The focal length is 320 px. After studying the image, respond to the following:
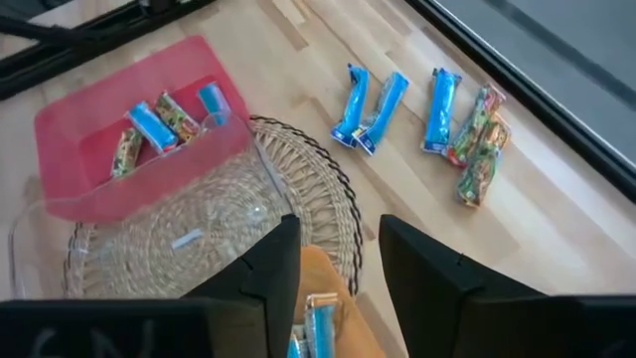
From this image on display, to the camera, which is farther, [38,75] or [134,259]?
[38,75]

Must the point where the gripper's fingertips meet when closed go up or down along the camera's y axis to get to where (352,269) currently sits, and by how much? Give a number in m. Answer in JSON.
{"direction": "down", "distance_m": 0.088}

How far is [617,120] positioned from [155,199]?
67.90 inches

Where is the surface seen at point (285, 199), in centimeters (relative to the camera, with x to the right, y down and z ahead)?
(-3.8, 2.9, 41.2)

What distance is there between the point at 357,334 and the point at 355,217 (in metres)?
0.129

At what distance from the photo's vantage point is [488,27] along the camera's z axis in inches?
63.36

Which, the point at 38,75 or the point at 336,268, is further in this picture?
the point at 38,75

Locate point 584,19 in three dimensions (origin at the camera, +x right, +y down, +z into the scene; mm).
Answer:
(1313, -764, 1563)

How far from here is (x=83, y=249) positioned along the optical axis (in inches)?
16.18

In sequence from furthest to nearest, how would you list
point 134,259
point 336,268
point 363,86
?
point 363,86
point 134,259
point 336,268

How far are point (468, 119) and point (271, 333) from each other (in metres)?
0.419

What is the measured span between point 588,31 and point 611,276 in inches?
68.76

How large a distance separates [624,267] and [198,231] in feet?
1.574

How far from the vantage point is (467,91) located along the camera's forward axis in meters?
0.456

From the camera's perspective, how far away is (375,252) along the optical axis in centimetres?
37.7

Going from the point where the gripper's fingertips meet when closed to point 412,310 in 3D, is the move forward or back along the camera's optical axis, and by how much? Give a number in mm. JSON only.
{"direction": "back", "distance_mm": 26}

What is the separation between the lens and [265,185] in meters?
0.423

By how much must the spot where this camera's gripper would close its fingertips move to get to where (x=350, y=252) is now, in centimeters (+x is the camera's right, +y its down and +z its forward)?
(2.9, 6.9, 26.6)

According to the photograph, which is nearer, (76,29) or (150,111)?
(150,111)

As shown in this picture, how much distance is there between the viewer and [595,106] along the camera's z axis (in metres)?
1.356

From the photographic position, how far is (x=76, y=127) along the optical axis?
47.1 centimetres

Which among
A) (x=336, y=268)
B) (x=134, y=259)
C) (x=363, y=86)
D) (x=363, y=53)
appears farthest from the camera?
(x=363, y=53)

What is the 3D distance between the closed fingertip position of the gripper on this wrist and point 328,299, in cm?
25.2

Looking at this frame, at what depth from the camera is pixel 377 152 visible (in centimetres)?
43.1

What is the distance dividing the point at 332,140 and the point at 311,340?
0.248 meters

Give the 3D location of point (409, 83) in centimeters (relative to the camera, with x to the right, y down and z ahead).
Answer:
(13.8, -13.7, 47.4)

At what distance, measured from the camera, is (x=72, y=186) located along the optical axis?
42.0 centimetres
